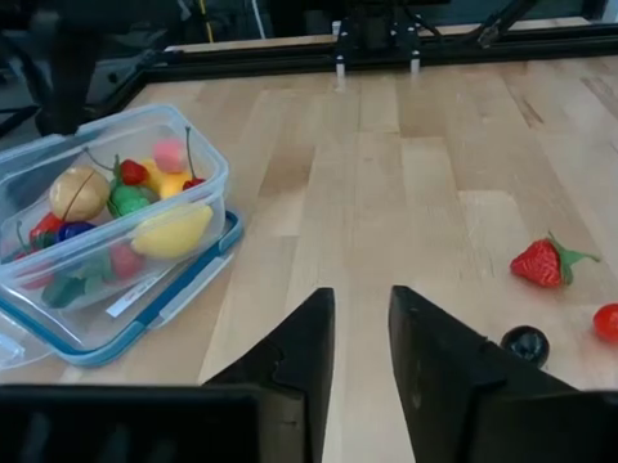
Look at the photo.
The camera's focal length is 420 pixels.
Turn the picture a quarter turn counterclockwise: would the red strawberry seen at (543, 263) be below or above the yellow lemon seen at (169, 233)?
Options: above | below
above
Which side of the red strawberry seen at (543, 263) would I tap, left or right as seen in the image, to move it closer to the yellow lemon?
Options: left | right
right
